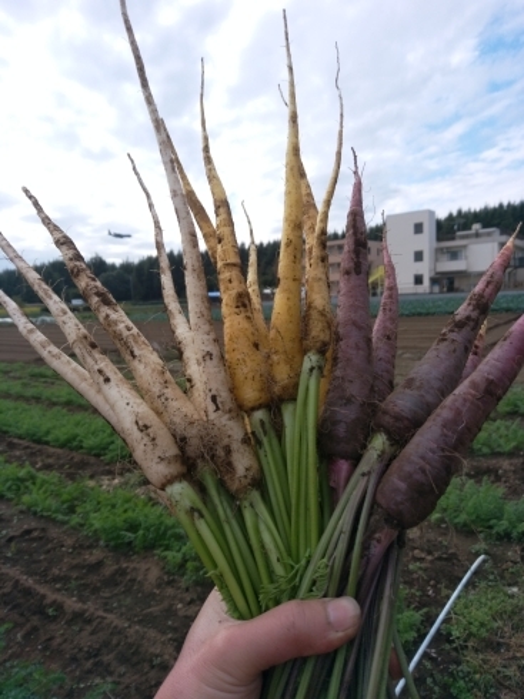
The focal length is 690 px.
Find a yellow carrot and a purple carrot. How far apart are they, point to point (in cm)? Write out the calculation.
Yellow carrot: pixel (290, 263), depth: about 37.7 cm
Purple carrot: pixel (349, 354), depth: about 35.8 cm
Difference across the image: about 5.8 cm
Depth difference = 37.7 - 35.8 = 1.9 cm
Distance = sqrt(difference across the image^2 + depth difference^2) = sqrt(5.8^2 + 1.9^2) = 6.1 cm
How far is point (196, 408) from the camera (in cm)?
36.6
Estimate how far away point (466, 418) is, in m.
0.329
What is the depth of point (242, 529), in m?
0.326
